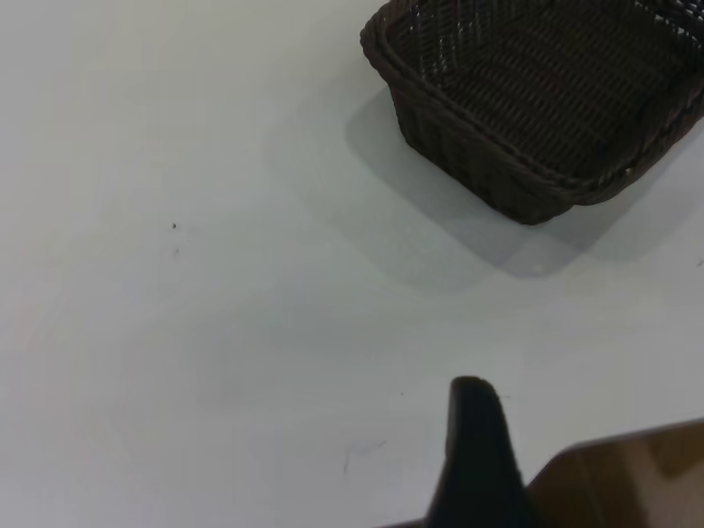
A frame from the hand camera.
Distance of the spot at <549, 262> relative to the spot at <197, 179>?
Options: 26.7 centimeters | 12.7 centimeters
26.7 centimeters
I need the actual distance from the spot at <221, 331> to the spot at <211, 388>, not the on-screen one.
Options: 4.0 centimeters | 8.4 centimeters
4.0 centimeters
So how far away from us is the spot at <221, 331> in this picture?
Options: 45.6 centimeters | 86.2 centimeters
45.6 centimeters
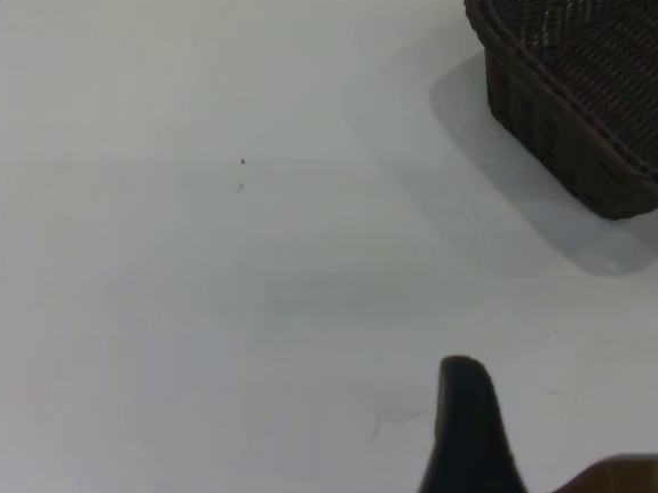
Distance of the spot at <248, 182> relative to the spot at <97, 111>?
Options: 4.9 centimeters | 13.2 centimeters | 21.5 centimeters | 8.1 centimeters
13.2 centimeters
I need the actual distance from the spot at <141, 104> to the spot at <375, 289>, not the on-screen one.
Options: 12.5 centimeters | 6.7 centimeters | 23.1 centimeters
23.1 centimeters
So how far away from us is the spot at <375, 289> in this picture?
Options: 45.9 centimeters | 143.1 centimeters | 26.0 centimeters | 81.1 centimeters
45.9 centimeters
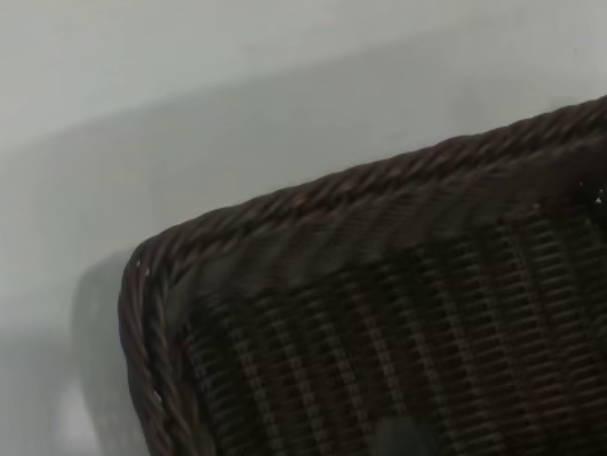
Distance of the spot at <9, 112> relative to the spot at <196, 333>?
Options: 26.7 centimeters | 13.0 centimeters | 54.8 centimeters
13.0 centimeters
I need the actual distance from the spot at <421, 386> to the spot at <463, 142>, not the on-screen one.
Options: 13.2 centimeters | 8.2 centimeters | 21.0 centimeters
13.2 centimeters
So how far away from us is the spot at <307, 340> in this picture?
Options: 133.0 centimeters | 75.0 centimeters | 236.0 centimeters | 42.3 centimeters
42.3 centimeters
